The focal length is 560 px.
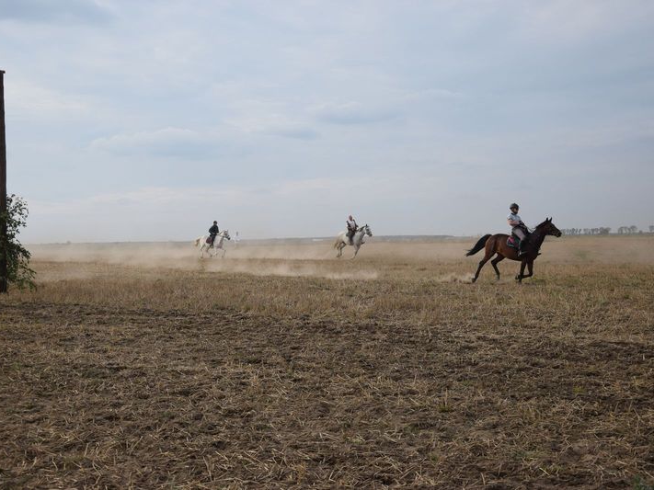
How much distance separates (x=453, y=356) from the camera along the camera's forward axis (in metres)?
9.43

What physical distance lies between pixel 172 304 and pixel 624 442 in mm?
11777

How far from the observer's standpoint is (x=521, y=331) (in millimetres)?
11309

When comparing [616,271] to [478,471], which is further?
[616,271]

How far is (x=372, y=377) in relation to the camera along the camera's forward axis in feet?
27.1

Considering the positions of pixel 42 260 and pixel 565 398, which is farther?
pixel 42 260

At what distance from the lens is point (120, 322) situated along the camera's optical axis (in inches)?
501

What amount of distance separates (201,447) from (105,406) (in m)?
1.89

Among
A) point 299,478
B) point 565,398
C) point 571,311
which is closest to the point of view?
point 299,478

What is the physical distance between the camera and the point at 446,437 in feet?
19.7

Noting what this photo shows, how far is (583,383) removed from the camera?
7837mm

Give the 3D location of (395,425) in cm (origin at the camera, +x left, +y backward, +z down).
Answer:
(-77, -631, 203)

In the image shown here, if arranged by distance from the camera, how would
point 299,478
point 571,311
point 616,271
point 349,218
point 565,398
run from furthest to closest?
point 349,218 → point 616,271 → point 571,311 → point 565,398 → point 299,478

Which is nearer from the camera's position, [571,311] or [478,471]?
[478,471]

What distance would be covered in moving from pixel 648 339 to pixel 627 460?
595 centimetres

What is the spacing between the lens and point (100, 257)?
5142cm

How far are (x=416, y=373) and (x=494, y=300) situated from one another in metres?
7.92

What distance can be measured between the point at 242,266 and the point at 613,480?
2952 cm

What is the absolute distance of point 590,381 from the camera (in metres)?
7.93

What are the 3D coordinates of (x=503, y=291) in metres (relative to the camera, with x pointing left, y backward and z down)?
(-5.61, -17.89, 1.49)

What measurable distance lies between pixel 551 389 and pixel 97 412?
5.88m

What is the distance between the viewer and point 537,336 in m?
10.8

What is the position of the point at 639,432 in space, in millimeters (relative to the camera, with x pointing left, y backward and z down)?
(-3351, -6066, 2013)
